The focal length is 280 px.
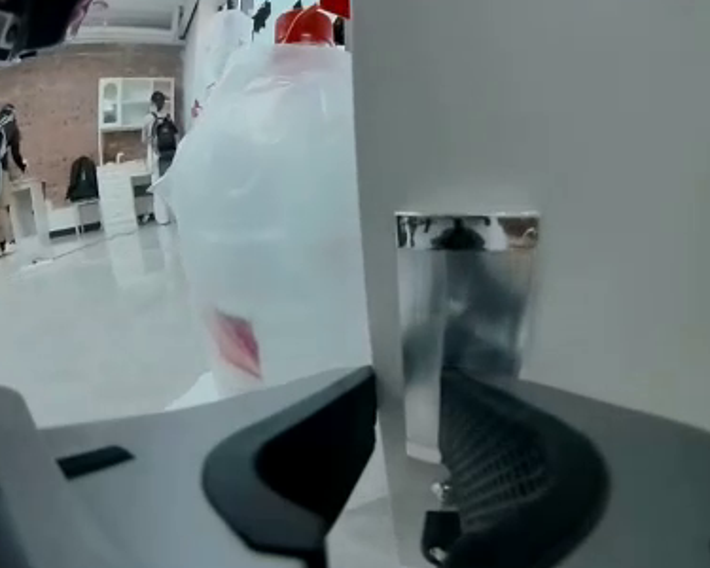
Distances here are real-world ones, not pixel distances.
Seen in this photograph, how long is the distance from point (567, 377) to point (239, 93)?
261mm

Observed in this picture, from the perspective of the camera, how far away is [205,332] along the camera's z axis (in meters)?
0.256

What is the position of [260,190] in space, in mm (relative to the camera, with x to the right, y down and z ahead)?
(-69, -64, 194)

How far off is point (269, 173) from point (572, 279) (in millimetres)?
189

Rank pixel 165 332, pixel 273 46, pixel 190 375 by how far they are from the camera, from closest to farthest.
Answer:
pixel 273 46
pixel 190 375
pixel 165 332

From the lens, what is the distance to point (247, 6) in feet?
6.185

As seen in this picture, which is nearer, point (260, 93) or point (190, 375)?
point (260, 93)

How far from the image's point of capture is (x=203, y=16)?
232.7 cm

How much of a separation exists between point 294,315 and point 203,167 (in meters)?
0.135

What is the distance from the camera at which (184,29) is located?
2.725 metres

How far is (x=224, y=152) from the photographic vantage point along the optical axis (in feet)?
0.638

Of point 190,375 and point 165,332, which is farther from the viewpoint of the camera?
point 165,332

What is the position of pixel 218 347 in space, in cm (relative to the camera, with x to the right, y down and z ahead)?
(-12.2, 5.9, 25.5)

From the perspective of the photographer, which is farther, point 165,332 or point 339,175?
point 165,332

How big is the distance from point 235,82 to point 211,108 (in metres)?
0.030

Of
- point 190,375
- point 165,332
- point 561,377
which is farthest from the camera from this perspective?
point 165,332

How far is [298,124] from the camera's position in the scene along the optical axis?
0.590 feet

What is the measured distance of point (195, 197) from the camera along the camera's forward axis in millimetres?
215

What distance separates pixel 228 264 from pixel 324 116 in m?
0.133

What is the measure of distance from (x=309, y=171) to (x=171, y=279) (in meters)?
1.260

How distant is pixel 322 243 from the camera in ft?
0.658

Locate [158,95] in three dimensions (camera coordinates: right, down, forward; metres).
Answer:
(-2.687, -2.261, 2.914)

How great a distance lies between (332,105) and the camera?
0.590 feet
